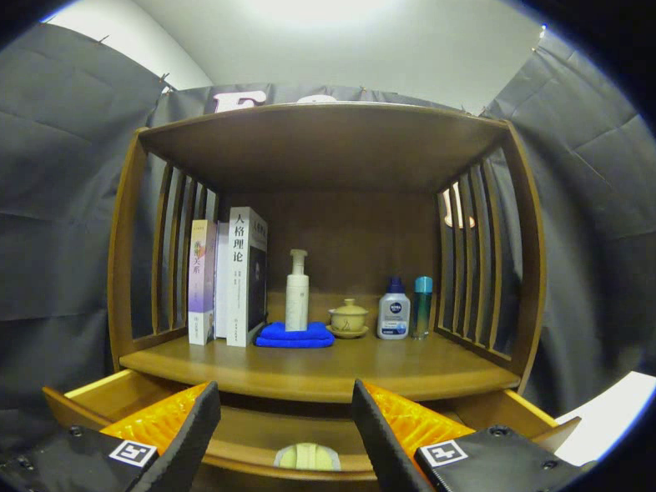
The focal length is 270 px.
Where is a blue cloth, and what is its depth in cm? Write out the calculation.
Location: (275, 338)
Edge pixels: (259, 334), (331, 334)
Apparent size = 331 − 259 = 72 px
Physical size ≈ 12.3 cm
Depth = focal length × physical size / apparent size = 270 × 12.3 / 72 = 46.1 cm
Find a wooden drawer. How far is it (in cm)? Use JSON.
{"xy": [249, 444], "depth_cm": 27.6}
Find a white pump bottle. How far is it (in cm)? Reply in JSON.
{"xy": [298, 280], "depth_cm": 51.2}
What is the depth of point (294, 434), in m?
0.302
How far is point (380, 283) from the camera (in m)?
0.590
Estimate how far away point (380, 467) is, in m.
0.082
